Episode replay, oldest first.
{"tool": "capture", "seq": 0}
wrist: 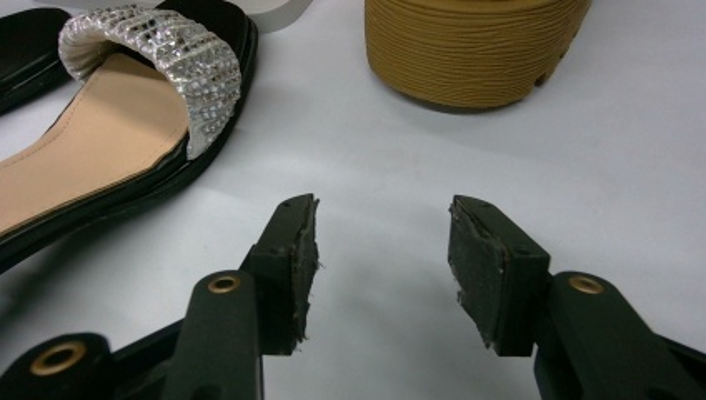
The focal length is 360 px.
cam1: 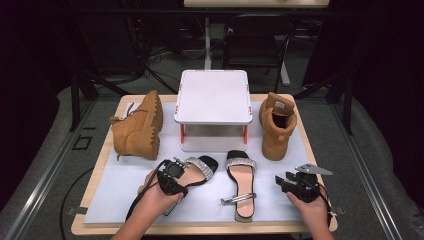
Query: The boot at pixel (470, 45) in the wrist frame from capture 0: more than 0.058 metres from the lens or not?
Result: Yes.
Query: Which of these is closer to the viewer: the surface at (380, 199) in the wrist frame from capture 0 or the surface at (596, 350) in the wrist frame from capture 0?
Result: The surface at (596, 350) in the wrist frame from capture 0.
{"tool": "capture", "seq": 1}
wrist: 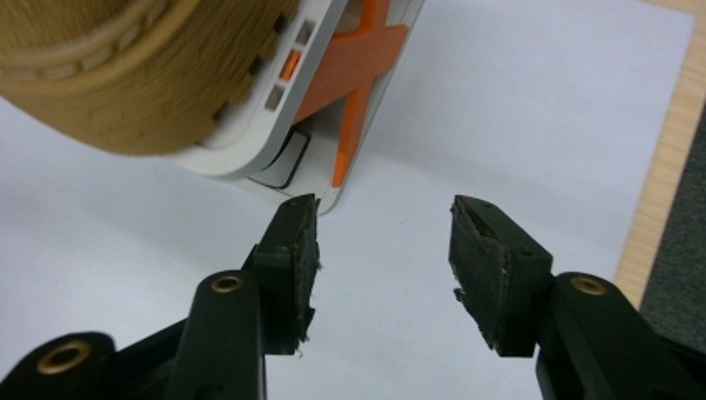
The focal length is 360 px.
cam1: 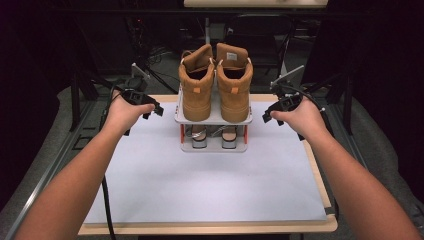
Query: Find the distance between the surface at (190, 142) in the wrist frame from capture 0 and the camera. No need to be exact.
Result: 0.14 metres.
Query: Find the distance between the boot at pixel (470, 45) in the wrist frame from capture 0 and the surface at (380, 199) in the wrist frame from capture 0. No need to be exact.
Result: 0.06 metres.
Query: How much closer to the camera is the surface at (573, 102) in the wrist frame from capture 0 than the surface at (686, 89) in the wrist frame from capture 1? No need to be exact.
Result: 0.14 metres.
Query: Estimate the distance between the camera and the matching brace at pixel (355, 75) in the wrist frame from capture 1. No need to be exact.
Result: 0.21 metres.
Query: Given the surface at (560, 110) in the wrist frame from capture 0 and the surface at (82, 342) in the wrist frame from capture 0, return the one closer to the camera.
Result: The surface at (82, 342) in the wrist frame from capture 0.
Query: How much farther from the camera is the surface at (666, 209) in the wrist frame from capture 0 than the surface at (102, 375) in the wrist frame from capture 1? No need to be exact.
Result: 0.07 metres.
